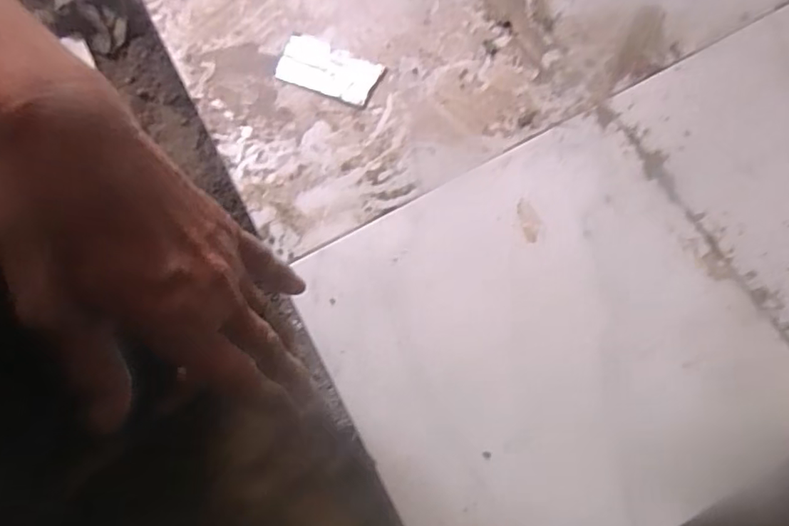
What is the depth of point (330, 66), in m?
0.627
